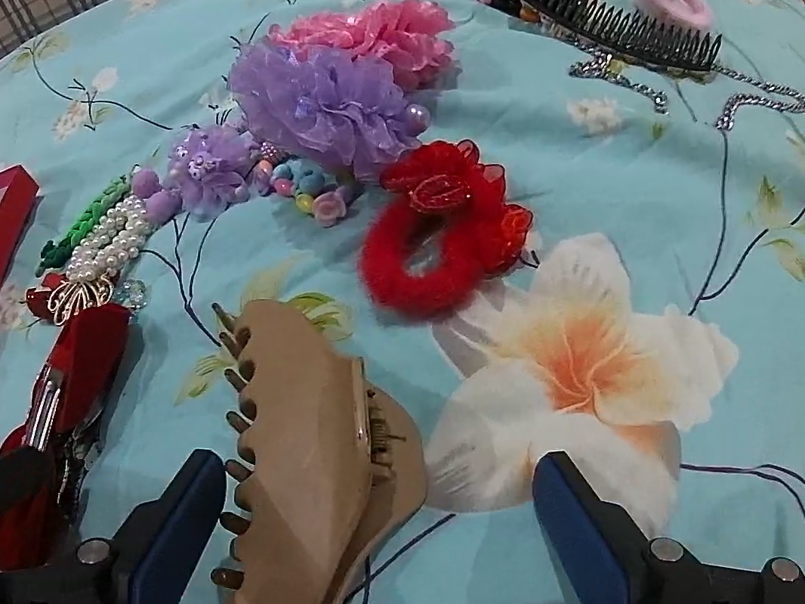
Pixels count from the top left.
If one person said the white fabric flower at pixel column 559, row 362 is left of the purple flower at pixel column 332, row 109 and another said the purple flower at pixel column 332, row 109 is left of the white fabric flower at pixel column 559, row 362, which claim would be wrong, the second claim or the first claim?
the first claim

Explaining to a person looking back at the camera: is the white fabric flower at pixel column 559, row 362 on their right or left relative to the purple flower at pixel column 332, row 109?
left

If each object's y is its pixel distance from the top edge of the image, which is farther from zero, the white fabric flower at pixel column 559, row 362 or the red scrunchie?
the white fabric flower

